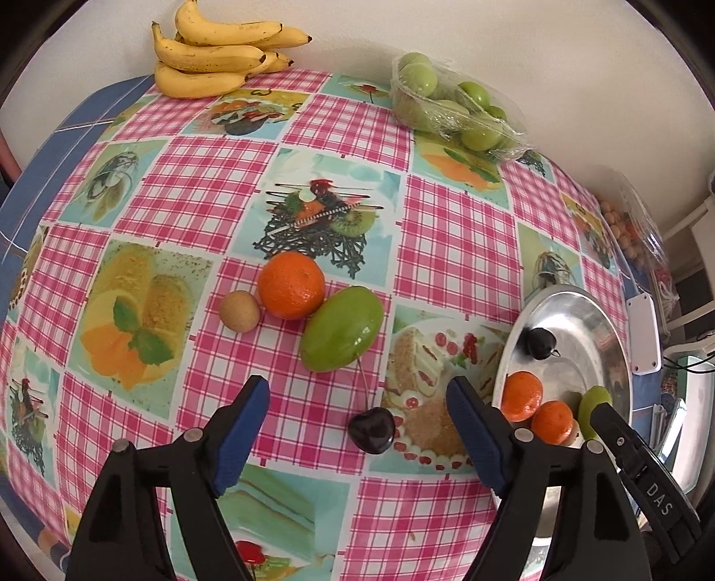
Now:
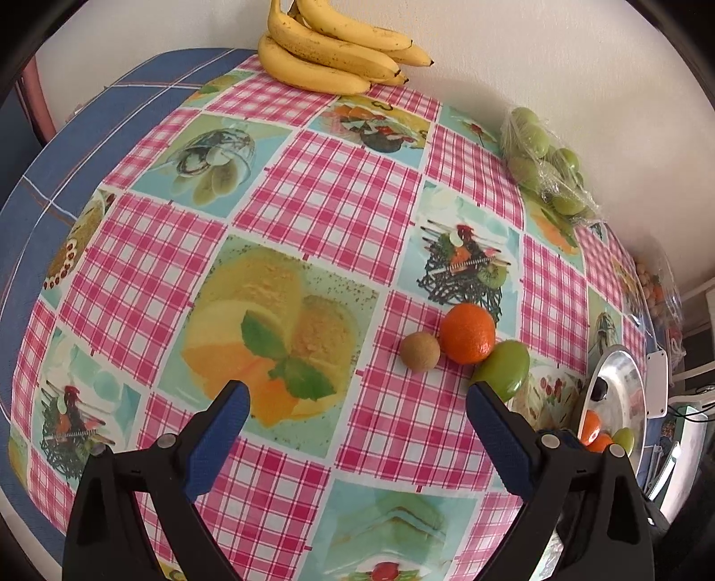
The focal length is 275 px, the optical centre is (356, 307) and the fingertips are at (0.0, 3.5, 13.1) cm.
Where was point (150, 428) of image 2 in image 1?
[65, 399]
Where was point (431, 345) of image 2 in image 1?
[238, 302]
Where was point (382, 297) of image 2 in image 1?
[216, 265]
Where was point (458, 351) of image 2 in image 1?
[269, 303]
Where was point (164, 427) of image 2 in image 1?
[72, 397]
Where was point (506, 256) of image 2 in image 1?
[378, 200]
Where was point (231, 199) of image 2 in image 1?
[116, 211]
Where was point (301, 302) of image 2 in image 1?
[150, 282]
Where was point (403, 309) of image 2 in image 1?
[236, 273]
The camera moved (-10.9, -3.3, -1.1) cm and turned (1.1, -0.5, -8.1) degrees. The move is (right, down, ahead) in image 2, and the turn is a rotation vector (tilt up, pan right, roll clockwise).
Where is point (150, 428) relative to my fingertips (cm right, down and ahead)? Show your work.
Same point in image 1: (65, 399)
Lens distortion: too large to triangulate
Depth by eye ≈ 12.3 cm
Right of the camera ≈ -12.8 cm
Down from the camera ≈ 7.5 cm
Offset = (right, down, depth) - fingertips = (-12.8, 7.5, 12.3) - (0.0, 3.5, 13.1) = (-12.8, 4.0, -0.8) cm
Is that point where the fingertips would close? no
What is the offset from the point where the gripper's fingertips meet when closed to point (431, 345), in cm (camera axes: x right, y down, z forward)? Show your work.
Same point in image 1: (238, 302)
Lens distortion: small
With the camera's turn undone = (238, 302) rotated by (-1.1, 0.5, 8.1) degrees = (242, 291)
Shift in x = 242 - 431 = -189 px
Pixels from centre = 242 - 356 = -114 px
Depth = (focal length · move right - pixels from centre · move ahead) / shift = (275 · (-10.9) - (-114) · (-1.1)) / (-189) = (-2997.5 - 125.4) / (-189) = -3122.9 / (-189) = 16.5 cm
Right of the camera ≈ 4.6 cm
Down from the camera ≈ 2.4 cm
Offset = (right, down, depth) - fingertips = (4.6, 2.4, 16.5) - (0.0, 3.5, 13.1) = (4.6, -1.1, 3.4) cm
Is that point where the fingertips would close? no
